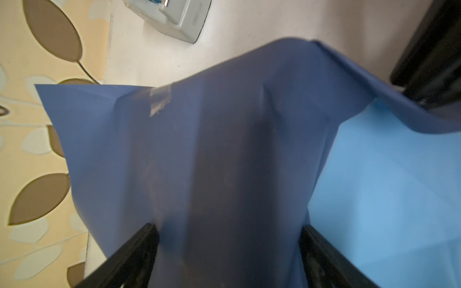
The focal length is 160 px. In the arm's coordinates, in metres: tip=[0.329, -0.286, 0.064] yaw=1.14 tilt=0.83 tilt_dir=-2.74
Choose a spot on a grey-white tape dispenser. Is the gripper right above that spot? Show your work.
Grey-white tape dispenser: at (179, 17)
Going straight down, the gripper lands at: (267, 211)
Error right in the picture ~ -0.080 m
Error up in the picture ~ 0.180 m
Picture right, in the arm's axes = (cos(yaw), sin(yaw)) = (cos(1.14), sin(1.14)) = (0.418, 0.909)
Picture up, in the arm's axes = (-sin(yaw), cos(yaw)) = (-0.909, 0.418)
Move = error right * picture right + error up * picture up = -0.080 * (0.418, 0.909) + 0.180 * (-0.909, 0.418) = (-0.197, 0.003) m
Goal = tip + move = (0.329, -0.286) + (-0.197, 0.003) = (0.132, -0.283) m
Length of the move = sqrt((-0.197)**2 + 0.003**2) = 0.197 m
Lined up (within 0.02 m)? 0.197 >= 0.02, so no
